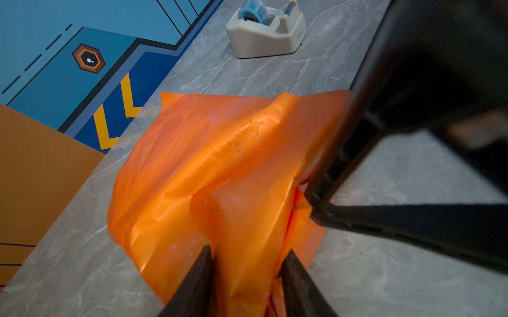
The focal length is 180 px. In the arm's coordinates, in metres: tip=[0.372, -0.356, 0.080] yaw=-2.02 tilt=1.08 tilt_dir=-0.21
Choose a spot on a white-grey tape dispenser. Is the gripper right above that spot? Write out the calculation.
White-grey tape dispenser: pixel (267, 31)
Where the gripper would land: (246, 258)
Error right in the image ~ 0.020 m
Error up in the image ~ 0.271 m
Image right, in the arm's axes = (cos(yaw), sin(yaw)) = (cos(-2.02), sin(-2.02)) = (-0.434, -0.901)
Image up, in the arm's axes = (-sin(yaw), cos(yaw)) = (0.901, -0.434)
Move = error right * image right + error up * image up = 0.020 * (-0.434, -0.901) + 0.271 * (0.901, -0.434) = (0.235, -0.136) m
Target = tip + move = (0.372, -0.356) + (0.235, -0.136) = (0.607, -0.492) m
Length of the move = sqrt(0.235**2 + (-0.136)**2) = 0.272 m
Lined up (within 0.02 m)? 0.272 >= 0.02, so no
